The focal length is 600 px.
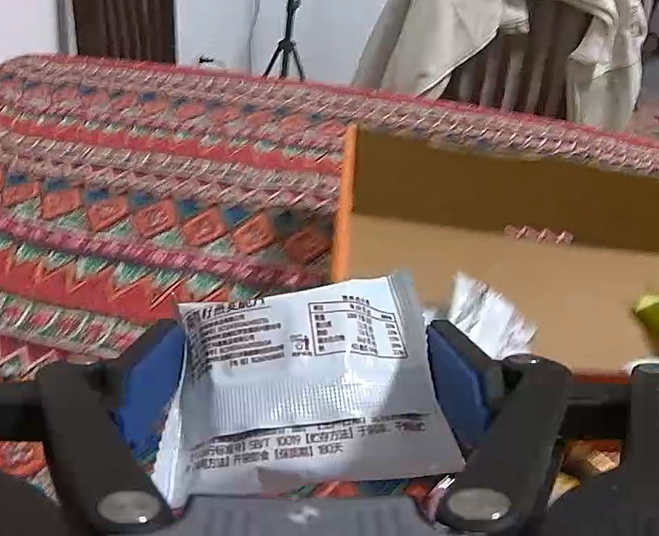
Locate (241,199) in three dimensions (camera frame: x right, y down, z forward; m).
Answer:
(-0.066, -0.051, 0.447)

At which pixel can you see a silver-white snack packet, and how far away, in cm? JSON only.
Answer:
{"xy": [311, 372], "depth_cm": 14.2}

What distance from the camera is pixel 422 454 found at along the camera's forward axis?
5.21 inches

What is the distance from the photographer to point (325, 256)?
403 mm

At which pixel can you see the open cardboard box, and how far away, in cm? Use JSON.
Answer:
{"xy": [512, 181], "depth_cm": 43.1}

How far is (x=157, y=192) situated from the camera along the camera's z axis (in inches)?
17.33

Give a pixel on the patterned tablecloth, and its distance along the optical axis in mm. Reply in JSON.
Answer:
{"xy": [87, 213], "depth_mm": 401}

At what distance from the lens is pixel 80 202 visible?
1.346 ft

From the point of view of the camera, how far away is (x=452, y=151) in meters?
0.42

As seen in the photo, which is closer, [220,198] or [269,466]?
[269,466]

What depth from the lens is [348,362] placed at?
0.14 meters

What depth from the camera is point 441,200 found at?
0.44m

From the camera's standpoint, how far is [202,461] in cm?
13.6

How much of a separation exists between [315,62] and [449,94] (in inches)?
29.56

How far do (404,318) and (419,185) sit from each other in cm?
29.8

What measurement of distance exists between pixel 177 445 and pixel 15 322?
21.6 centimetres

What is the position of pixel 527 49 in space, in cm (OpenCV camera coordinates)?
(42.6, -45.3, 116.0)

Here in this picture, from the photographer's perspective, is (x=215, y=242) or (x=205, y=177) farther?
(x=205, y=177)

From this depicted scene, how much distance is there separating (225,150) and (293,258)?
16.9 cm
